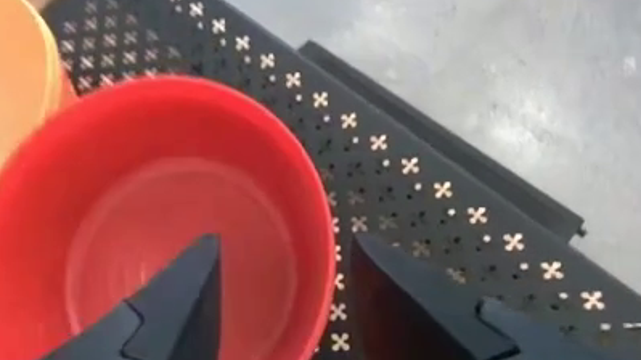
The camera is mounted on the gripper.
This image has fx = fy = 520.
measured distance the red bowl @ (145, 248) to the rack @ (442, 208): 12 cm
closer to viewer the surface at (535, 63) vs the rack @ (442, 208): the rack @ (442, 208)
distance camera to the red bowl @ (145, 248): 20 cm
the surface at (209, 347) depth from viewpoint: 9 cm
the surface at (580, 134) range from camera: 125 cm
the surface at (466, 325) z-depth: 7 cm
